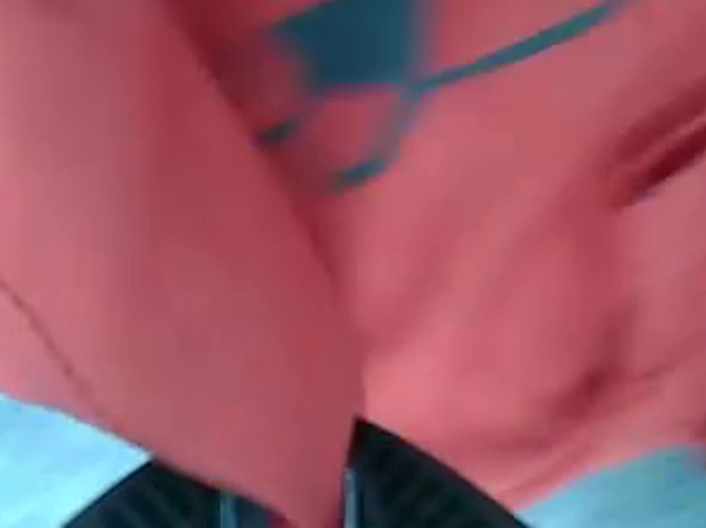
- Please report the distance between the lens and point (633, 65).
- About 0.170 metres.
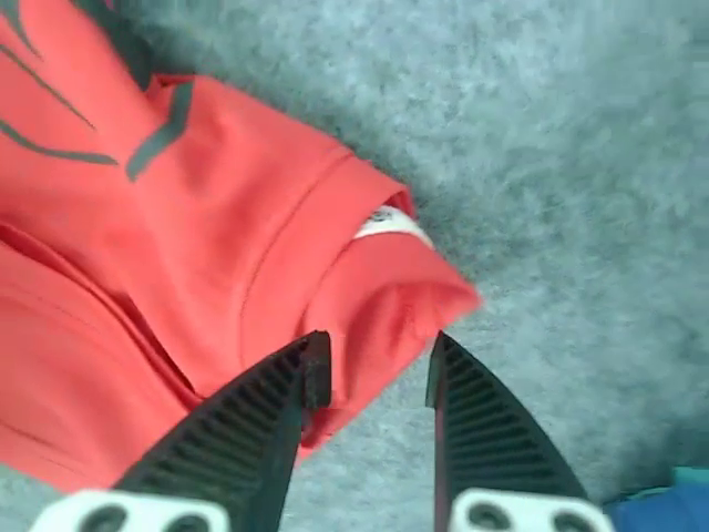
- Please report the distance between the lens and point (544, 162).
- About 0.154 metres.
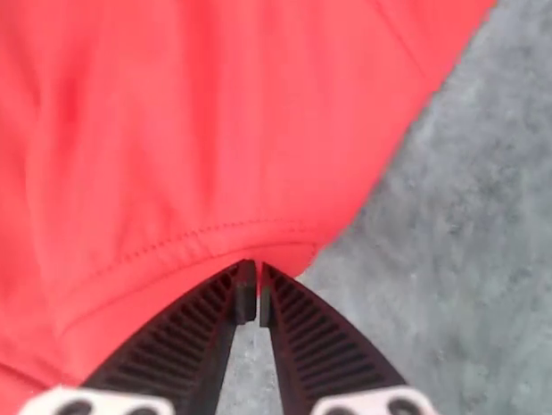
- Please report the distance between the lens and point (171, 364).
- About 0.088 metres.
